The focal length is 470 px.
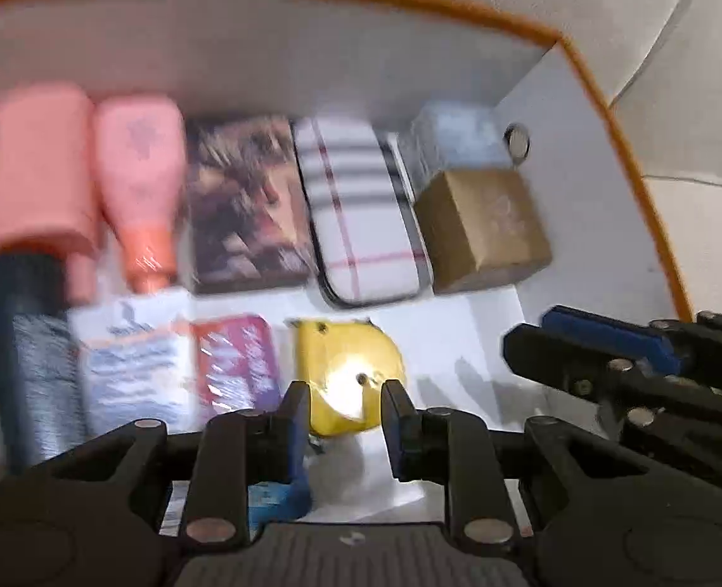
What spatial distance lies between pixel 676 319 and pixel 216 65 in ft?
0.77

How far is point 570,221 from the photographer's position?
0.23 metres

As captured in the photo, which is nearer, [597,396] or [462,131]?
[597,396]

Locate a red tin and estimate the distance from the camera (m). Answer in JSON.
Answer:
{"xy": [236, 363], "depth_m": 0.191}

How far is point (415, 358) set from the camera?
0.794 ft

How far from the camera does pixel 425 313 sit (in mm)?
251

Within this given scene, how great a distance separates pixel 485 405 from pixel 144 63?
0.787 ft

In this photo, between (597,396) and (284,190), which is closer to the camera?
(597,396)

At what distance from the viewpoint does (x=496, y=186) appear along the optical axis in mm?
247

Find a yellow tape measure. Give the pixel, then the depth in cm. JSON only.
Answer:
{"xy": [350, 351], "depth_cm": 17.8}

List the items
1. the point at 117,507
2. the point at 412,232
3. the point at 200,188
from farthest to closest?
the point at 412,232 → the point at 200,188 → the point at 117,507

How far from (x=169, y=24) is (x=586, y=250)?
0.732 feet

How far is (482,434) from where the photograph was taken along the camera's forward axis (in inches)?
3.65

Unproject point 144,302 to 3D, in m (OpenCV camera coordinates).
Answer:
(-0.089, 0.004, 0.182)

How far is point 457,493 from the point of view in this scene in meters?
0.07

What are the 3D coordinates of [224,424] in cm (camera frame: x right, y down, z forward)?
(-2.9, 2.8, 9.6)

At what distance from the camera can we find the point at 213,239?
0.660 ft

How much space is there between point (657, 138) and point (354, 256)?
1.056ft

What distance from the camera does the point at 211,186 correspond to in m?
0.21
